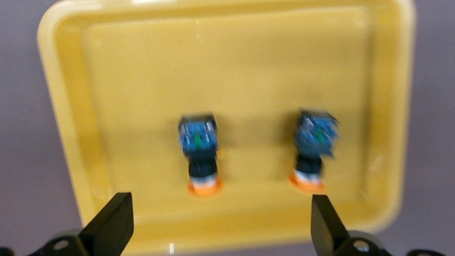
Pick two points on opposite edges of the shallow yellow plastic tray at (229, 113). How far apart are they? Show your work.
True size ≈ 34.3 cm
Edge pixels: (60, 131), (408, 107)
Apparent size = √((408 − 60)² + (131 − 107)²) = 349 px
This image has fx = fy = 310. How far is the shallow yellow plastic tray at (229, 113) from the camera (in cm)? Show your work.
Depth = focal length × true size / apparent size = 310 × 34.3 / 349 = 30.5 cm
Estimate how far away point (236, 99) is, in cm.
31.9
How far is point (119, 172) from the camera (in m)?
0.329
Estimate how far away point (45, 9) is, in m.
0.283
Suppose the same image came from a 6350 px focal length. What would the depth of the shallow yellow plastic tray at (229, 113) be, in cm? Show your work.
Depth = focal length × true size / apparent size = 6350 × 34.3 / 349 = 624.1 cm
